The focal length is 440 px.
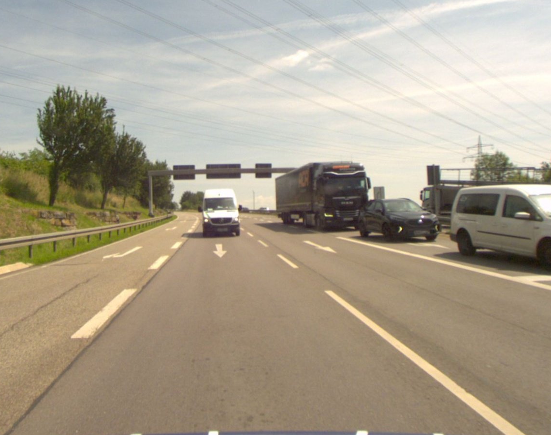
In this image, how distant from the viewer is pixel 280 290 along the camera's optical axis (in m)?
8.63

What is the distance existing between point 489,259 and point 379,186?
4275cm

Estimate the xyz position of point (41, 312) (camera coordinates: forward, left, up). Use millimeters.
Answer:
(6958, 3970, -1614)

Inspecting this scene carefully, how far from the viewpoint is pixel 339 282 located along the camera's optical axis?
9.38m

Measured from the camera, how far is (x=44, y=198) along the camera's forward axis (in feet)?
83.7

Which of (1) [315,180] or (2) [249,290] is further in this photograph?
(1) [315,180]

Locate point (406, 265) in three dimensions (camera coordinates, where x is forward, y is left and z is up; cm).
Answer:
(1172, -317, -121)

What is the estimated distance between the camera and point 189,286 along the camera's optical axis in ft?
30.5

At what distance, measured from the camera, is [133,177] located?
34.6 metres

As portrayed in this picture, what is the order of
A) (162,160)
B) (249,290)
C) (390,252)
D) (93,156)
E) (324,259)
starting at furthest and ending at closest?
(162,160) > (93,156) > (390,252) > (324,259) > (249,290)

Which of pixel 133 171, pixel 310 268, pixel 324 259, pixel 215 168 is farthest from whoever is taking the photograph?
pixel 215 168

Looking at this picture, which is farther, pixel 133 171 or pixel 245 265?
pixel 133 171

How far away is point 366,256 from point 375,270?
2.68m

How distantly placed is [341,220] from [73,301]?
1770cm

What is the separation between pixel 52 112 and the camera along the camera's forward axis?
71.8ft

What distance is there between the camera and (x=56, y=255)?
14549 millimetres

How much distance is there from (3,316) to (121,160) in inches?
1143

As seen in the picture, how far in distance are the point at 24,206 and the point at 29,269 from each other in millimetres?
9311

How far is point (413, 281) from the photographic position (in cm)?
945

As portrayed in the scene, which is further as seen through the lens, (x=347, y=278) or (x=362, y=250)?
(x=362, y=250)

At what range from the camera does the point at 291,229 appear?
27534mm

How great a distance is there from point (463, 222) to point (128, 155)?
27645 millimetres

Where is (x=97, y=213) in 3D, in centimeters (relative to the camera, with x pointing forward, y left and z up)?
(3085, 1327, 28)
